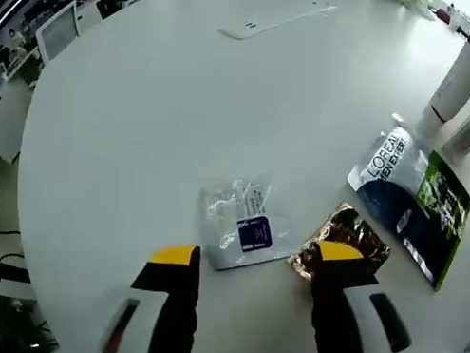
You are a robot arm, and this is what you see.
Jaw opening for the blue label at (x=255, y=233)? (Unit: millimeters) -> 22 mm
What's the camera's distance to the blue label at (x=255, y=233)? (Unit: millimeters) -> 132 mm
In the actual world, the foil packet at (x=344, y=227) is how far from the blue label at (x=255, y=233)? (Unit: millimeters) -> 66 mm
